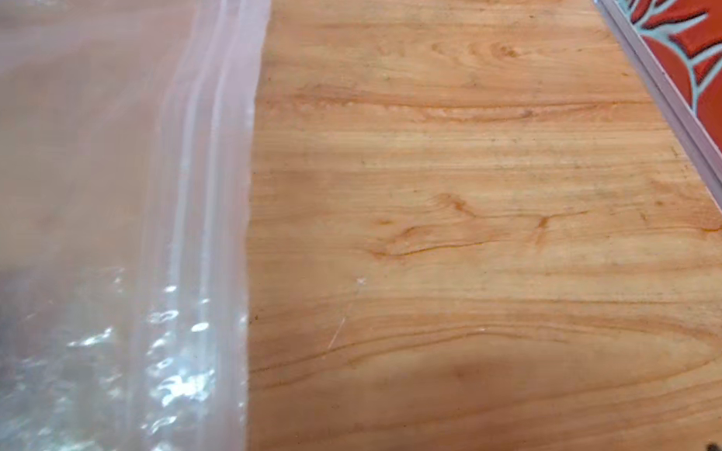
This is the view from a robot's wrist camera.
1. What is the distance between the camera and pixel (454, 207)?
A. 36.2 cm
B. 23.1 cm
B
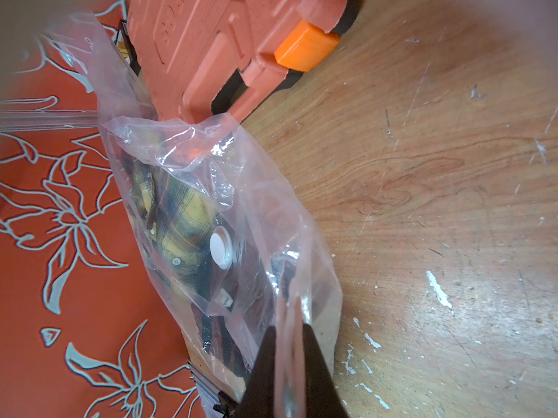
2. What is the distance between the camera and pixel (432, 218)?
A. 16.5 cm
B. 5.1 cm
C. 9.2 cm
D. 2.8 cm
A
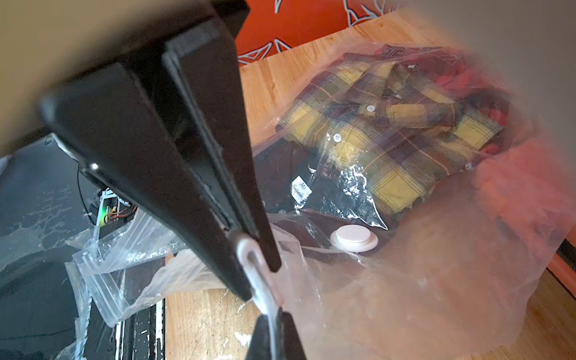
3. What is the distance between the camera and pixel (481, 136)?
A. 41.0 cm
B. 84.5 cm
A
